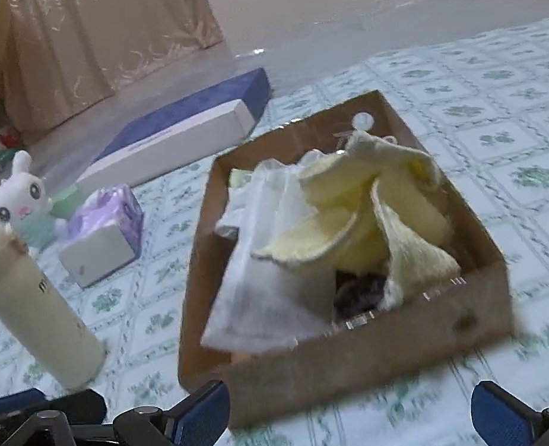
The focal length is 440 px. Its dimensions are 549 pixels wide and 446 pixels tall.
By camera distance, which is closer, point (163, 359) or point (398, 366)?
point (398, 366)

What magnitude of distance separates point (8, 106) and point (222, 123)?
7.007 feet

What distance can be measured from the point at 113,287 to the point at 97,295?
28 mm

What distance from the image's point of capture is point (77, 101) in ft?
7.332

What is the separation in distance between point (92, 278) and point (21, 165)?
33.1 centimetres

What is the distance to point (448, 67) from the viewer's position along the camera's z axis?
0.649 meters

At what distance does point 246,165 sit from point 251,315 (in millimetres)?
269

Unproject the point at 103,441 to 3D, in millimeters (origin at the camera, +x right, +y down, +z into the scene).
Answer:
(-39, 45, 83)

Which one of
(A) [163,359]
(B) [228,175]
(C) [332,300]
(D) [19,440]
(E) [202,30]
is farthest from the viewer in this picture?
(E) [202,30]

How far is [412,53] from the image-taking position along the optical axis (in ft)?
2.502

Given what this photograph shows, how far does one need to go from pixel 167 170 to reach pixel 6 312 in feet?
1.428

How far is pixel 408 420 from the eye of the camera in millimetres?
238

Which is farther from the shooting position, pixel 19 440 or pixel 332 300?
pixel 332 300

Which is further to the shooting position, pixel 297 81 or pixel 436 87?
pixel 297 81

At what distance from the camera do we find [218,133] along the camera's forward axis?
2.323ft

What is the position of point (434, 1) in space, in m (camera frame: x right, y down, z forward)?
(0.432, -0.661, 1.123)

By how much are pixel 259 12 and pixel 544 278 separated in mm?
1375

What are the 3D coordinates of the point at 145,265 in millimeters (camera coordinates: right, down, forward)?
(-163, 49, 540)

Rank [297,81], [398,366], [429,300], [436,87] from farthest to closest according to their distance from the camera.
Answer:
[297,81] → [436,87] → [398,366] → [429,300]

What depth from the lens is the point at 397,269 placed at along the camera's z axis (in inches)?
8.63

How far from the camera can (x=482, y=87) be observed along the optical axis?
1.827ft

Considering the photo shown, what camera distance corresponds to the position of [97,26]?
2019 mm

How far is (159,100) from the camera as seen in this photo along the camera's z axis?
1.329 metres
